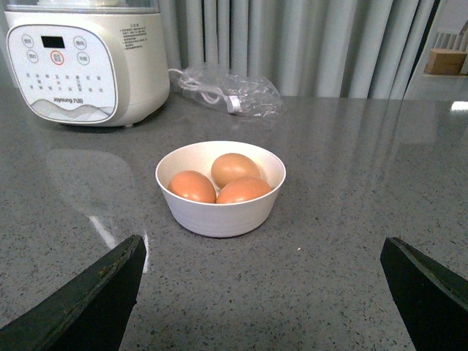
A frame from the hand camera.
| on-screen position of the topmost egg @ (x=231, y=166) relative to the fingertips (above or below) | Above |
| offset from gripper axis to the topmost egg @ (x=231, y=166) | Left by 12 millimeters, down by 64 millimeters |
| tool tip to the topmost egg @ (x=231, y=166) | 191 millimeters |
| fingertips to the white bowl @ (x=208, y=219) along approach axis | 109 millimeters |
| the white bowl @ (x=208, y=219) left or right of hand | Left |
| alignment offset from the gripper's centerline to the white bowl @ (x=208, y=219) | Left by 29 millimeters, down by 75 millimeters |
